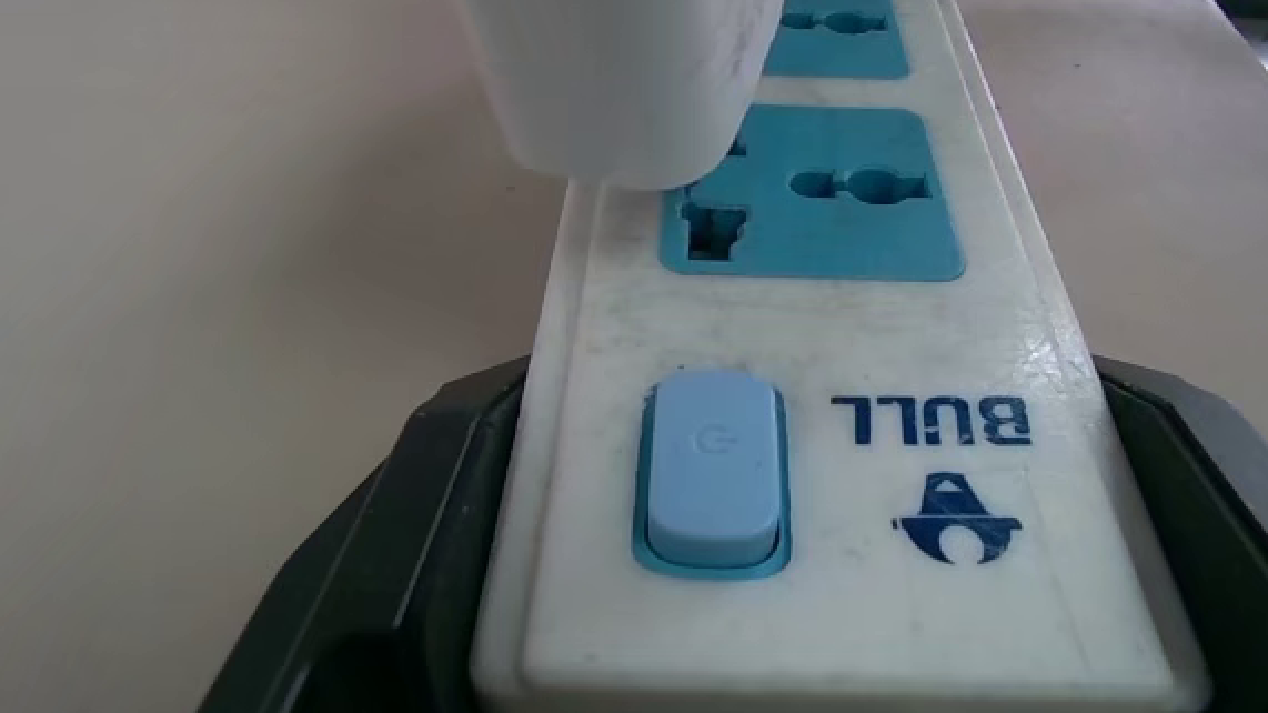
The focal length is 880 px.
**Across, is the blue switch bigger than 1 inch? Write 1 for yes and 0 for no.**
0

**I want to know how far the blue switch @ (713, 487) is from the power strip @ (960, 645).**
About 0.9 inches.

